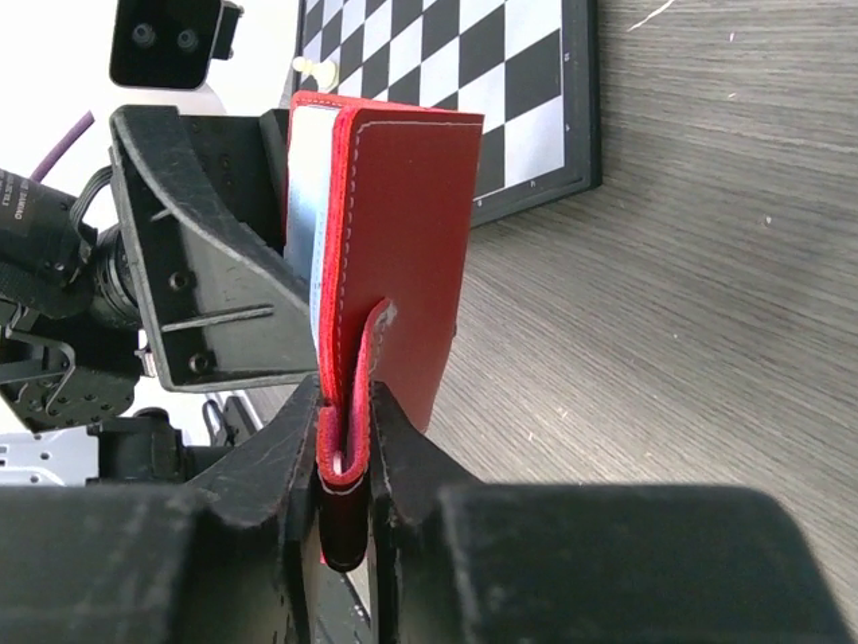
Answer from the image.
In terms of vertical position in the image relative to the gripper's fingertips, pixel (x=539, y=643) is further down.
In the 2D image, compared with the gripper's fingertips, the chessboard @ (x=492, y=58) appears higher.
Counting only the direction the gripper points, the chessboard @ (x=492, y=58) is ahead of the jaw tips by 23 cm.
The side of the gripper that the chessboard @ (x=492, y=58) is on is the right.
